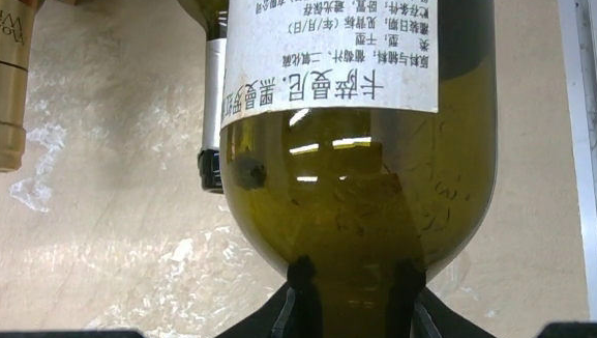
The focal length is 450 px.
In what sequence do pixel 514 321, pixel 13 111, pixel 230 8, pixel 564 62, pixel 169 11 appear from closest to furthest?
pixel 230 8 < pixel 13 111 < pixel 514 321 < pixel 564 62 < pixel 169 11

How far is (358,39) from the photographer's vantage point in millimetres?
91

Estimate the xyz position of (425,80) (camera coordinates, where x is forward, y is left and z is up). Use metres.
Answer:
(0.091, -0.027, 0.018)

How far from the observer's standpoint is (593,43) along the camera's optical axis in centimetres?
28.1

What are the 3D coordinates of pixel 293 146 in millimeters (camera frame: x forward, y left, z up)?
(95, 1, 5)

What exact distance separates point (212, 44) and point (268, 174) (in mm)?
135

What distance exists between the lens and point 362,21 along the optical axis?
0.09 metres

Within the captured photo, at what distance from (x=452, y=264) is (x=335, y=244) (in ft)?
0.62

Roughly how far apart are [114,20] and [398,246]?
0.31m

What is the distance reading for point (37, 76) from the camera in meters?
0.34

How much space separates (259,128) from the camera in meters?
0.10

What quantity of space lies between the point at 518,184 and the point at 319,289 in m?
0.20

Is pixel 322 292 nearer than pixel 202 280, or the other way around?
pixel 322 292

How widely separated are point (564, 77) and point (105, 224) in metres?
0.31

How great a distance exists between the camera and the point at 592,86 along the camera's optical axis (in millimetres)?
281

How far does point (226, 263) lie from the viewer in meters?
0.29

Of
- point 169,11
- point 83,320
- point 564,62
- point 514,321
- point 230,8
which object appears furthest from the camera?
point 169,11

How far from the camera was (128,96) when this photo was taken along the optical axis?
0.32 metres

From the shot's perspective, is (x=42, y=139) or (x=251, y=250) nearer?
(x=251, y=250)

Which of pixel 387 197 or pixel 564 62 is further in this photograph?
pixel 564 62

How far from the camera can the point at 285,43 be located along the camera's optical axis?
0.10 m

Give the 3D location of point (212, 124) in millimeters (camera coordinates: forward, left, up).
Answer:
(210, 38, 20)

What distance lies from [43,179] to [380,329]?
0.959ft
